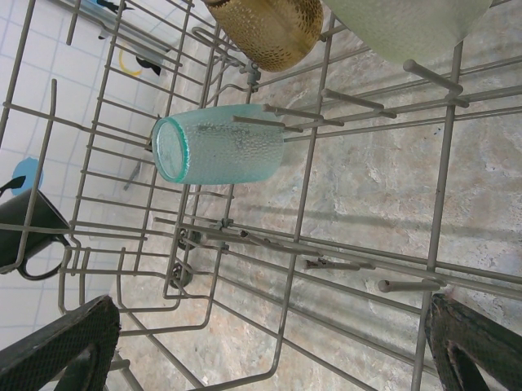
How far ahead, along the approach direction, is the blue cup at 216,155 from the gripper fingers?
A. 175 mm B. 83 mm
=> A. 175 mm
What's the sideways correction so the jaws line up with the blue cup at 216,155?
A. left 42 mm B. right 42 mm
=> A. left 42 mm
